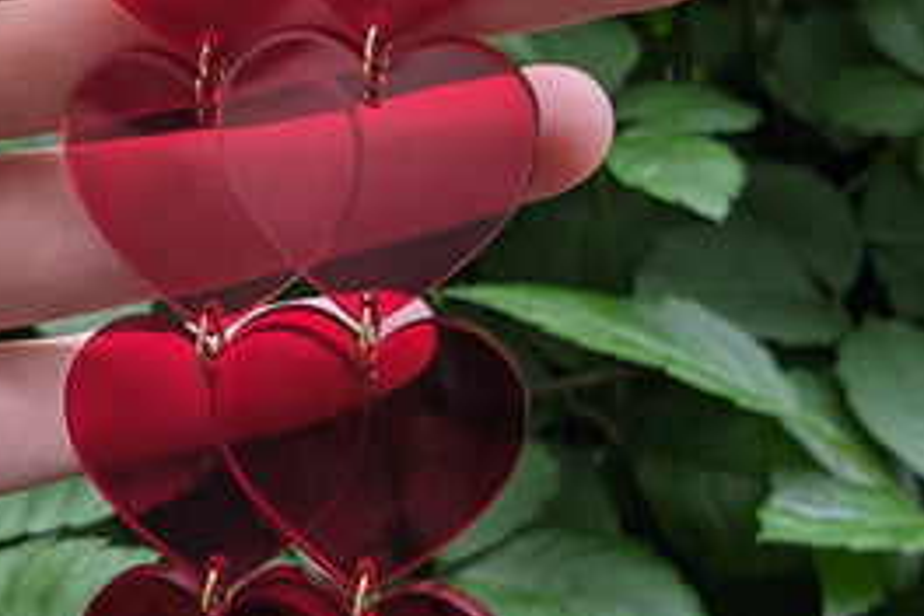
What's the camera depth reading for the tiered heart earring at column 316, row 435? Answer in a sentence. I'd say 281 mm.
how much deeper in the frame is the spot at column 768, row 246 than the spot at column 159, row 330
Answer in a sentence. The gap is 137 mm.
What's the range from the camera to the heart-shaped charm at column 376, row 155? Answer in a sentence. It's roughly 278 mm from the lens.
